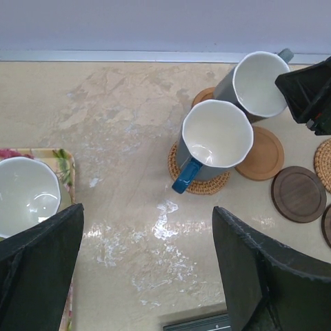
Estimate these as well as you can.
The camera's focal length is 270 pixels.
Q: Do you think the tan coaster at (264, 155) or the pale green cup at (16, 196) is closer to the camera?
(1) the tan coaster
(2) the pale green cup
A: (2)
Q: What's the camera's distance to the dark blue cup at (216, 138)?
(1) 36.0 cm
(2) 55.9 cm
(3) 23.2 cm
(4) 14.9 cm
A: (1)
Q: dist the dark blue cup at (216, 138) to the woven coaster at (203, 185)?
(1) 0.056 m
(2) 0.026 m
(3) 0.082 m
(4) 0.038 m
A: (3)
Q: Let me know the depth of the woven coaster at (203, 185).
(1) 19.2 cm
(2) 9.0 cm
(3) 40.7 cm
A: (3)
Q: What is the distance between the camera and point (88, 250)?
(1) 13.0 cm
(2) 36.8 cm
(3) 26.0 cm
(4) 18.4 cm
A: (2)
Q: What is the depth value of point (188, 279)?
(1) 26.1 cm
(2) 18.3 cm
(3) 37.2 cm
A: (3)
